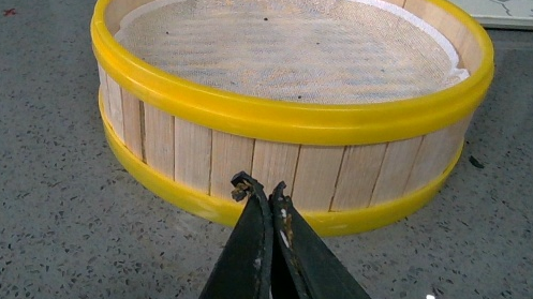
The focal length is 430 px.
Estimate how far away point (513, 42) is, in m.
0.39
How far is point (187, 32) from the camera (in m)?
0.30
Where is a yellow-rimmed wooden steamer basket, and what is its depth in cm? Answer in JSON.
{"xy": [358, 165], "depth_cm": 17.1}
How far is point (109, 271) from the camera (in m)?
0.17
